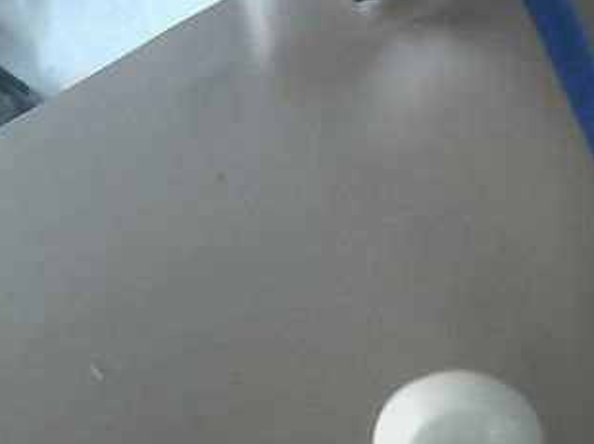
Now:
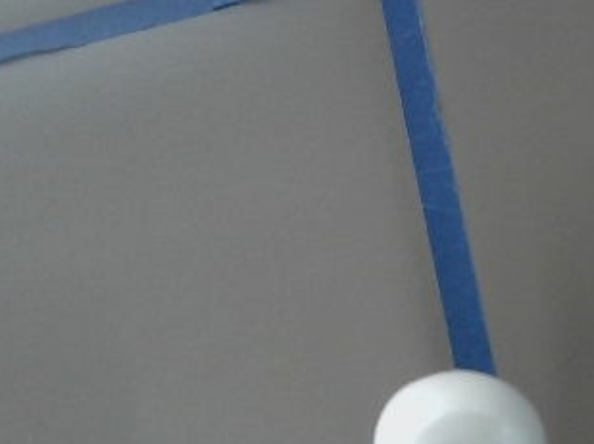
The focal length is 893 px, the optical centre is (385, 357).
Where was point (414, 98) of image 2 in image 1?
out of view
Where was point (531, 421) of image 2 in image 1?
moved
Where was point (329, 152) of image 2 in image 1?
out of view
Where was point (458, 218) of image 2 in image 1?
out of view
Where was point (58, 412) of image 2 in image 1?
out of view
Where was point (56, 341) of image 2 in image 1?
out of view
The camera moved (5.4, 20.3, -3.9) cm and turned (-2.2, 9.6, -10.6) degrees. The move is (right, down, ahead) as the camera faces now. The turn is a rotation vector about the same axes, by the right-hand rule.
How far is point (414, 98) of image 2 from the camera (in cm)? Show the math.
Same point in image 1: out of view, so can't triangulate
Depth: about 24.0 cm
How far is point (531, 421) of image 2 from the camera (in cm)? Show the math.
Same point in image 1: it moved, so can't triangulate
Depth: about 14.4 cm
